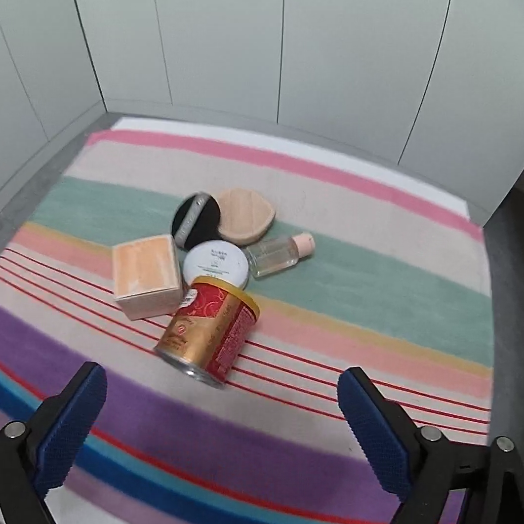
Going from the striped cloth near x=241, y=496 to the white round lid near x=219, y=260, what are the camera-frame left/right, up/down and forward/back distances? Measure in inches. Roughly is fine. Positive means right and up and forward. [-1, 7, 3]
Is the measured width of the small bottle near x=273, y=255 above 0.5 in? yes
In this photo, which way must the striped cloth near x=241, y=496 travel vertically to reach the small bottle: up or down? up
